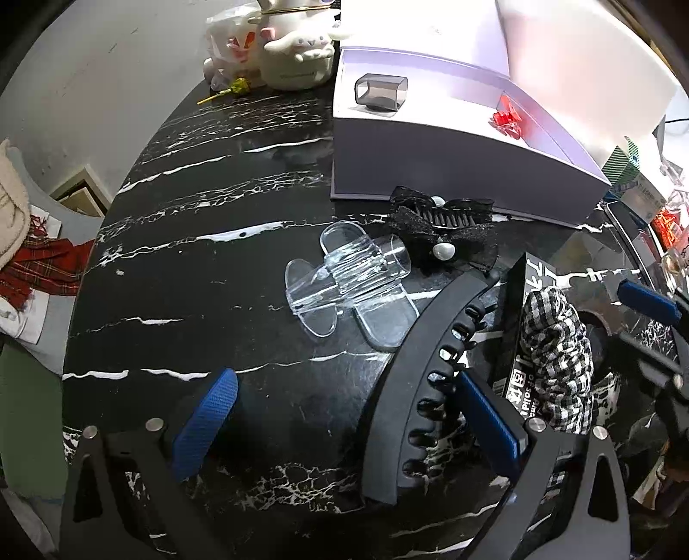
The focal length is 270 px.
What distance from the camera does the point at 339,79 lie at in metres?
0.150

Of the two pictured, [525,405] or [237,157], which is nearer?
[525,405]

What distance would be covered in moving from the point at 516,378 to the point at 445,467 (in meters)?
0.051

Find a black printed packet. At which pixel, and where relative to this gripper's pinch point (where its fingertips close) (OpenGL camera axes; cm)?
[521, 345], offset (8.3, 1.0, 3.0)

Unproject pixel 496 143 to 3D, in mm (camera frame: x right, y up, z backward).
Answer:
(88, 84, -115)

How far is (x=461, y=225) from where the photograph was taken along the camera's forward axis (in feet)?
0.412

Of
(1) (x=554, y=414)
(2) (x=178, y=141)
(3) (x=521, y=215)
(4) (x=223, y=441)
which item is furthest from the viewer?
(2) (x=178, y=141)

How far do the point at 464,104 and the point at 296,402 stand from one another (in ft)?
1.200

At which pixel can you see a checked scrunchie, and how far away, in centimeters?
(556,358), 7.9 centimeters

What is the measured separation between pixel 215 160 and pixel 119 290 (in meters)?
0.135

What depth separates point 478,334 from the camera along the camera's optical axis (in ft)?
0.405

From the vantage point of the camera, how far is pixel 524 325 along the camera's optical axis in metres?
0.094

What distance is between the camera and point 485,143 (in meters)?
0.116

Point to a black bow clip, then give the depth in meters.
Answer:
(444, 233), 0.125 meters

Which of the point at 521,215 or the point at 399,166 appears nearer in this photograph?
the point at 399,166

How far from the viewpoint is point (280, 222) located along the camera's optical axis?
156 mm

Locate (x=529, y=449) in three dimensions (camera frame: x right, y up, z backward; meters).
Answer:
(0.055, -0.047, -0.053)

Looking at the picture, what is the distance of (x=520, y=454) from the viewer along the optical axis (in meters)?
0.054

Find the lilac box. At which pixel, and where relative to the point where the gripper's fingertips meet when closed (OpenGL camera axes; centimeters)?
(452, 160), offset (6.4, 11.1, 0.0)

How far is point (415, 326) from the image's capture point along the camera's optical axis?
4.38 inches

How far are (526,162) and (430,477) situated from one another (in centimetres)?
18.3
